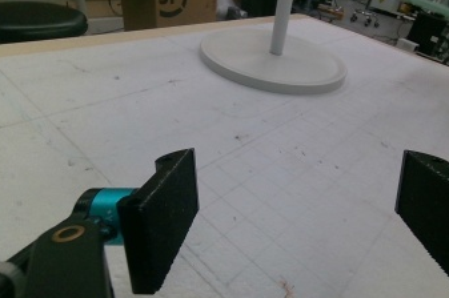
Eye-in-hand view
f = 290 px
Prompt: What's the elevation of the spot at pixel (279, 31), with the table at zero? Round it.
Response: 5 centimetres

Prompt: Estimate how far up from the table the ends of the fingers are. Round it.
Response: 7 centimetres

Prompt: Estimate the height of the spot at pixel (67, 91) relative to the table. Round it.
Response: 0 centimetres

